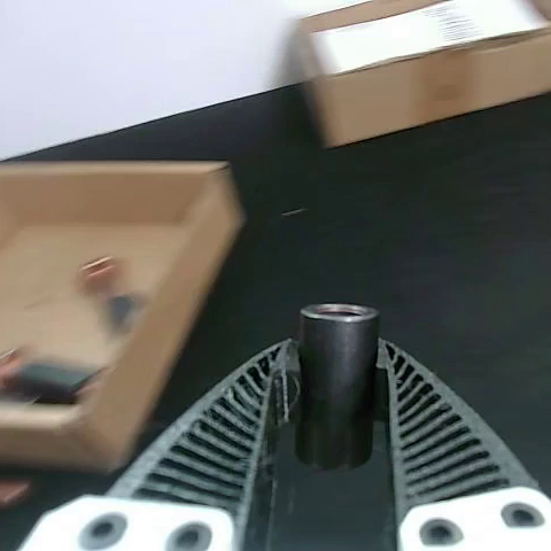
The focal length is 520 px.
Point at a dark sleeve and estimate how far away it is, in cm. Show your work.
Position in the image: (336, 385)
Endpoints: (300, 385), (375, 388)
Span in the image = sqrt((375 - 300)^2 + (388 - 385)^2) = 75 px
Actual span ≈ 1.9 cm
Distance = focal length * actual span / span in the image = 520 * 1.9 / 75 = 13.2 cm
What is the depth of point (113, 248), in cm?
32.1
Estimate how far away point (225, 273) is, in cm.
29.9
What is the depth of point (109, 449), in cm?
20.9
